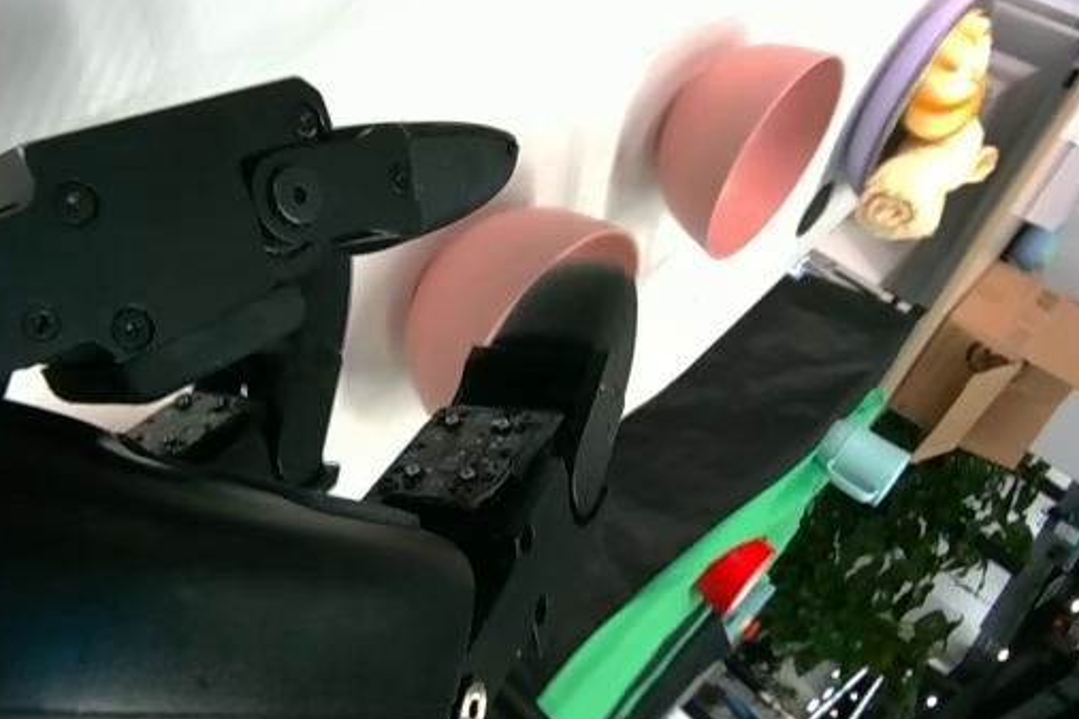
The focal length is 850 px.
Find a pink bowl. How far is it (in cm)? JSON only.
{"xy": [747, 124], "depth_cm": 38.1}
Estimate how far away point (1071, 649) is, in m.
4.902
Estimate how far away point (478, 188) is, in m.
0.115
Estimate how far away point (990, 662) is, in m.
5.047
